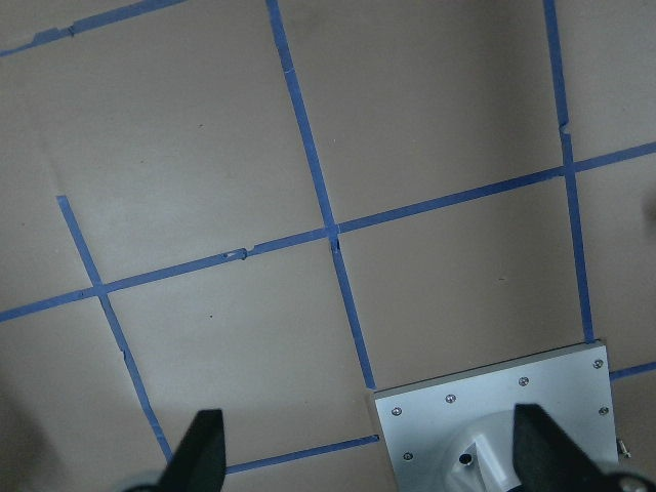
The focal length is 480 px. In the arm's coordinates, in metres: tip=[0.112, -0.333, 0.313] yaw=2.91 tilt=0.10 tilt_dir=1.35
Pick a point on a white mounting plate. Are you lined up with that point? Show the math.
White mounting plate: pixel (566, 383)
Spot straight below the gripper: (341, 234)
Gap right in the image ≈ 0.239 m
Gap up in the image ≈ -0.170 m
Image right, in the arm's axes = (cos(yaw), sin(yaw)) = (cos(2.91), sin(2.91)) = (-0.973, 0.230)
Image up, in the arm's axes = (-sin(yaw), cos(yaw)) = (-0.230, -0.973)
Move = gap right × image right + gap up × image up = 0.239 × (-0.973, 0.230) + (-0.170) × (-0.230, -0.973) = (-0.193, 0.220) m
Goal = tip + move = (0.112, -0.333) + (-0.193, 0.220) = (-0.081, -0.113) m
Distance to move = √((-0.193)² + 0.220²) = 0.293 m
Lined up (within 0.02 m)? 0.293 ≥ 0.02, so no
